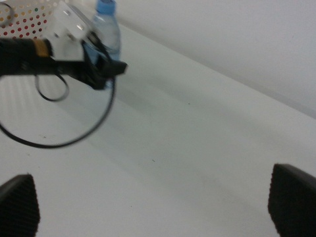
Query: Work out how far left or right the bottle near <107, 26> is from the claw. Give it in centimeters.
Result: left: 6.2
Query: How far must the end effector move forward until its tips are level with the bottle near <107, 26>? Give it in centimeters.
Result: 38.3
